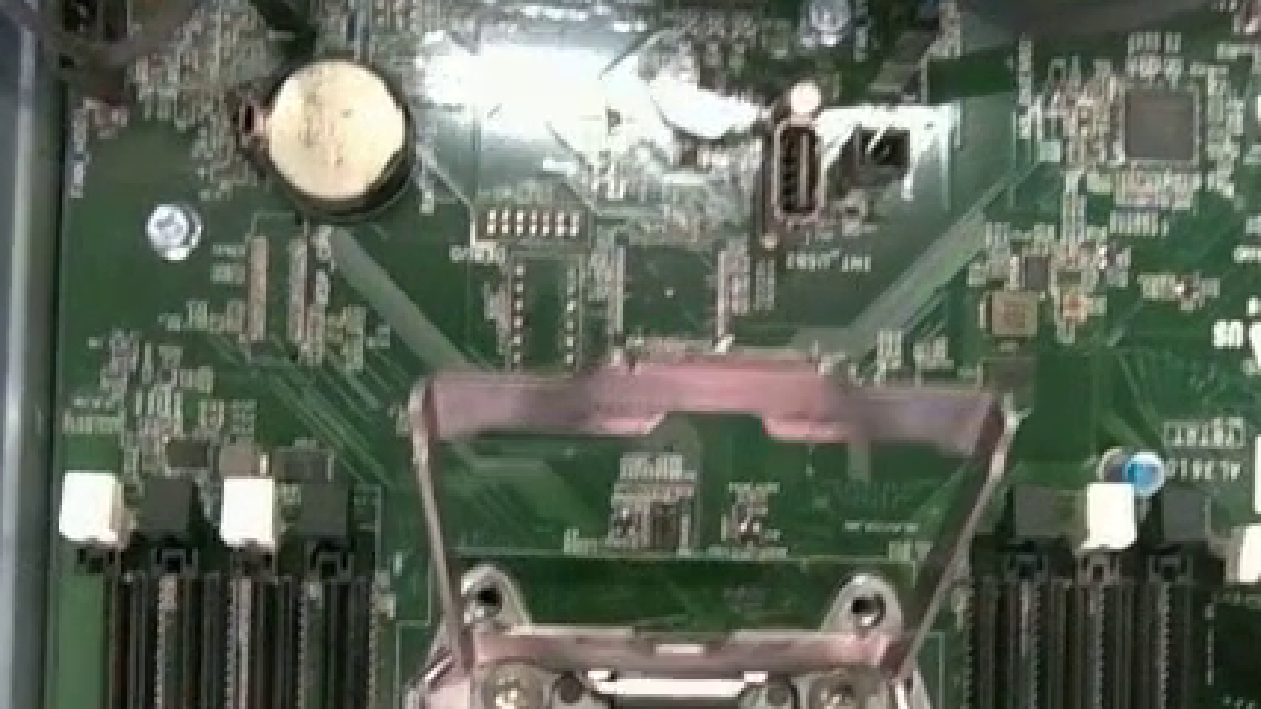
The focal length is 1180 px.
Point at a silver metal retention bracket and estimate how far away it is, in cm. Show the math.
Location: (624, 400)
Edges: (425, 512), (983, 520)
Size in the image = √((983 - 425)² + (520 - 512)²) = 558 px
Physical size ≈ 8.2 cm
Distance from the camera = focal length · physical size / size in the image = 1180 · 8.2 / 558 = 17.3 cm
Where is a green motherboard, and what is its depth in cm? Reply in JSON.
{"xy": [1235, 258], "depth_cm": 17.9}
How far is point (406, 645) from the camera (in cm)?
17.0
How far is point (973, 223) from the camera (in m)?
0.177
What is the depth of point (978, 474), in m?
0.176
